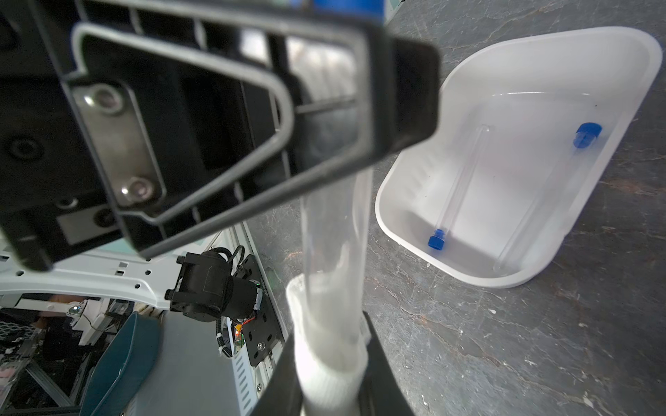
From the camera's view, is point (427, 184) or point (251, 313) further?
point (251, 313)

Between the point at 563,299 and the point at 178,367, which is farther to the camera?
the point at 178,367

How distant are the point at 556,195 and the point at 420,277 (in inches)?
6.04

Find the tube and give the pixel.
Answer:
[335, 231]

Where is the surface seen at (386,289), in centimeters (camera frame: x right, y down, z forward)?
(7.6, 10.5, 29.8)

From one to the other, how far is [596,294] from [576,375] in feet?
0.200

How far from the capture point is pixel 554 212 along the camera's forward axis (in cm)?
22.4

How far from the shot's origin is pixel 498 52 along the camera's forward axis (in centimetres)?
27.1

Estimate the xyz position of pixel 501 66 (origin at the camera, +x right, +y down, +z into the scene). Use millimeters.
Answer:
(208, -151, 278)

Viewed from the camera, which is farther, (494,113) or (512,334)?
(494,113)

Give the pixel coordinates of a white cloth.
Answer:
[324, 360]

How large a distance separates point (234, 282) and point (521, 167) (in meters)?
0.426

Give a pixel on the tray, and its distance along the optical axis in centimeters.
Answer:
(540, 54), 24.8 centimeters

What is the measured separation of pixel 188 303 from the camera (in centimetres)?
32.5

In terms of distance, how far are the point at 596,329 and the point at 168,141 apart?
11.68 inches

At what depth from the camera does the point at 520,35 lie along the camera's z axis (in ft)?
1.090

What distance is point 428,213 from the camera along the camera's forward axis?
0.303 m

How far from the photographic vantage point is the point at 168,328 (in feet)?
2.063

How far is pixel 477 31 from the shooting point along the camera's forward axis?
0.387m

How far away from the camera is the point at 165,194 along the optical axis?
0.214 feet
